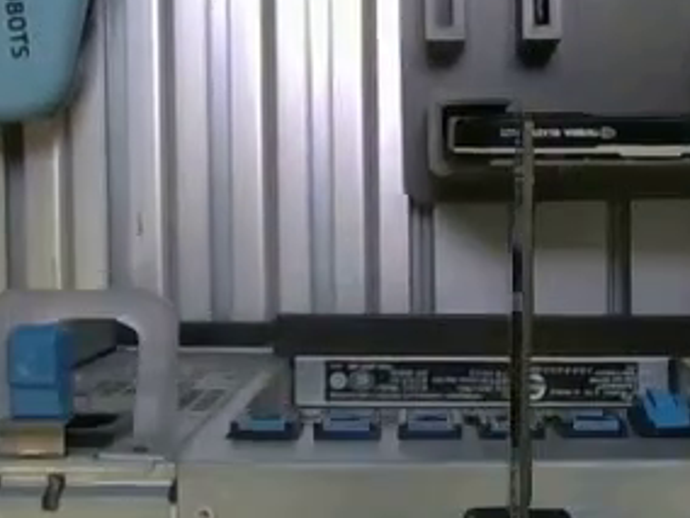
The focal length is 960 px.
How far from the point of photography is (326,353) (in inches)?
14.44

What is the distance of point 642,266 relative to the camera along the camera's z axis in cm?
37.1

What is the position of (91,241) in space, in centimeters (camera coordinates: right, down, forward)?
(-9.8, -0.7, 38.3)

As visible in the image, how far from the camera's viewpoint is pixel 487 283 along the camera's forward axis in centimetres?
37.5

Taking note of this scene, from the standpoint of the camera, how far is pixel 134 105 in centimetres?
38.1

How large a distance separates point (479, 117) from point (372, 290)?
0.288 feet

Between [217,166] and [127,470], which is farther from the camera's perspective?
[217,166]

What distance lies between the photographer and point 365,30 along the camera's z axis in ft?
1.233

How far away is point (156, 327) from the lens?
9.76 inches

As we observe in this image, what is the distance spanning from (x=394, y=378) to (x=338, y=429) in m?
0.132

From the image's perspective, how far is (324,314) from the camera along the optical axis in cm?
37.9

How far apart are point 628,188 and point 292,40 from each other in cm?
14.4

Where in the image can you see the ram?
(518, 305)

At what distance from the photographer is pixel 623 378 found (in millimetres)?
358

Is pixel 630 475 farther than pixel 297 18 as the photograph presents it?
No

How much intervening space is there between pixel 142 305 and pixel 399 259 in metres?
0.148

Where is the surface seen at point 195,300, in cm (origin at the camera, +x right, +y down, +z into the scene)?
(-5.7, 1.6, 38.1)
